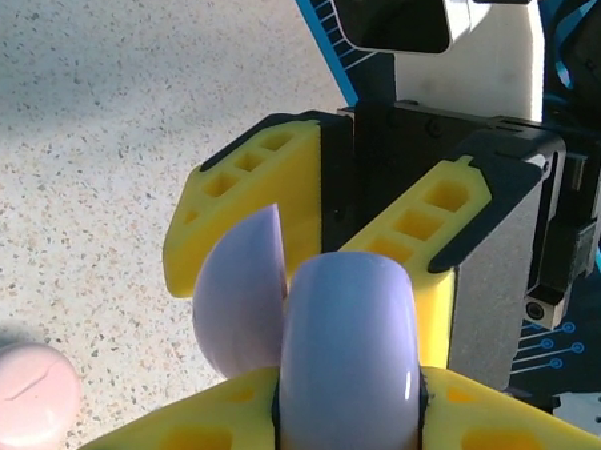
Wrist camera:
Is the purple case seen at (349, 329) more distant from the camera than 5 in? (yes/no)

no

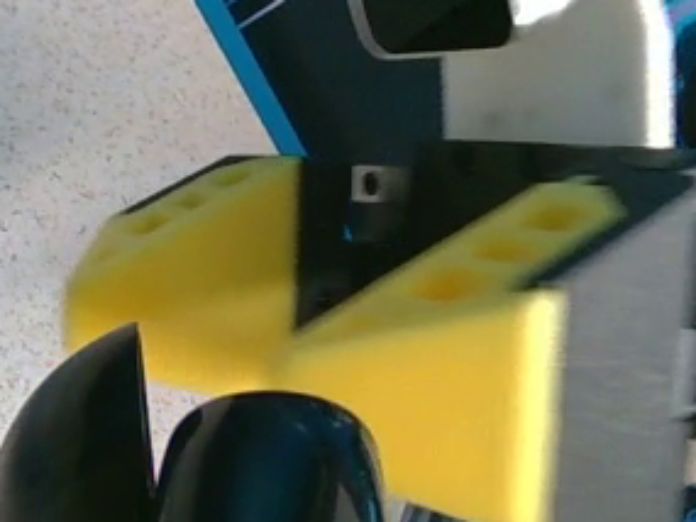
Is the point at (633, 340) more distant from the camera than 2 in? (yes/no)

yes

